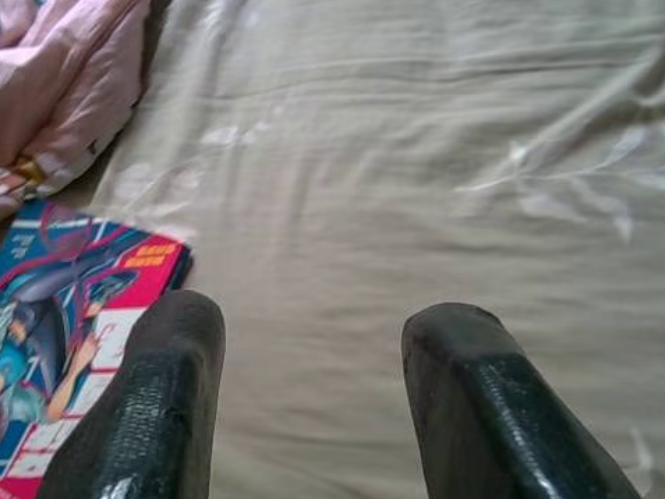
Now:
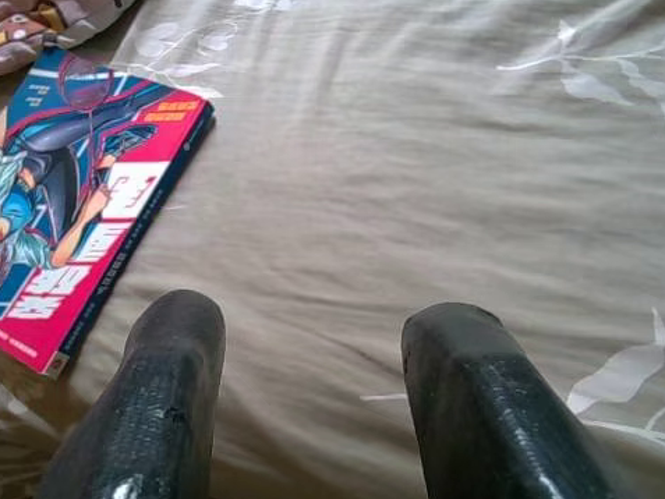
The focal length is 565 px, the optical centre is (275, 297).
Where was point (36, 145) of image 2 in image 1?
[24, 296]
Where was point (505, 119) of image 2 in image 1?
[470, 242]
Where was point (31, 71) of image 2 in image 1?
[14, 222]
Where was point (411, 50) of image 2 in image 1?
[374, 178]
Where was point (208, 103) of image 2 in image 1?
[184, 246]
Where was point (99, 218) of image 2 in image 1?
[89, 368]
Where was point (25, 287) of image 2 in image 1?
[23, 444]
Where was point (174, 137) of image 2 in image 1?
[156, 281]
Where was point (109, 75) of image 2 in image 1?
[89, 222]
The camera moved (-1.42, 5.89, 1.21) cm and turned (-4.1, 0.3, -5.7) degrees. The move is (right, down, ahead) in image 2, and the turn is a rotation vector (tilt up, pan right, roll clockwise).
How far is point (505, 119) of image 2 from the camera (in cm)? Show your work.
Match in image 1: (470, 242)
Lens distortion: small
Without the rotation = (470, 242) rotated by (4.1, -0.3, 5.7) degrees = (475, 221)
Disparity in y = 221 - 119 = 102 px
Pixels from centre = 221 - 297 = -76 px
Depth = (focal length * move down - pixels from centre * move ahead) / disparity = (565 * 5.89 - (-76) * 1.21) / 102 = (3327.85 - (-91.96)) / 102 = 3419.81 / 102 = 33.5 cm
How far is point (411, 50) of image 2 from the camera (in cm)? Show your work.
Match in image 1: (374, 178)
Lens distortion: small
Without the rotation = (374, 178) rotated by (4.1, -0.3, 5.7) degrees = (386, 146)
Disparity in y = 146 - 50 = 96 px
Pixels from centre = 146 - 297 = -151 px
Depth = (focal length * move down - pixels from centre * move ahead) / disparity = (565 * 5.89 - (-151) * 1.21) / 96 = (3327.85 - (-182.71)) / 96 = 3510.56 / 96 = 36.6 cm
